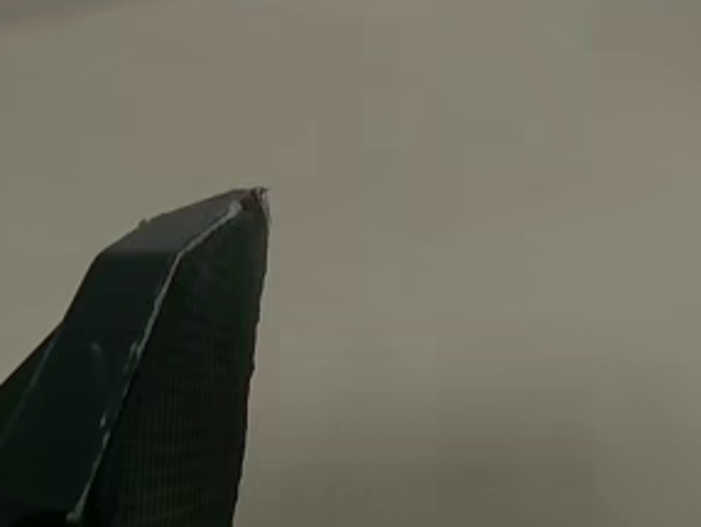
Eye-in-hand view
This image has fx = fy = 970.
[request] What distance is the spot at (136,354) from the camera at? Report lengths in inches. No need to be exact. Digits only.
[reply] 3
[request] What distance is the spot at (224,511) from the camera at? Report lengths in inches. No need to be exact. Digits only.
[reply] 3
[request] What distance is the spot at (219,511) from the camera at? Report lengths in inches. No need to be exact. Digits only.
[reply] 3
[request] What distance is the spot at (148,268) from the camera at? Report lengths in inches. No need to be exact. Digits only.
[reply] 3
[request] What distance is the spot at (221,258) from the camera at? Report lengths in inches. No need to be exact. Digits only.
[reply] 3
[request] From the camera's point of view, is the spot at (116,501) more than 1 inch away? True or false?
[reply] True
